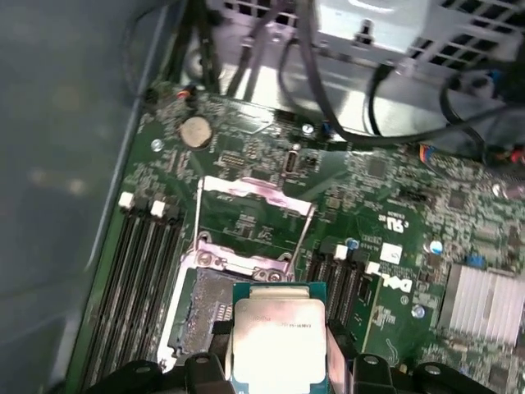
If this photo were flipped left-to-right, would the silver heatsink appear to the left or right of the coin battery @ (195,132)?
Answer:
left
If the hand sits mid-frame, which side of it, right or left, has more room to spare because of the silver heatsink?
Answer:
left
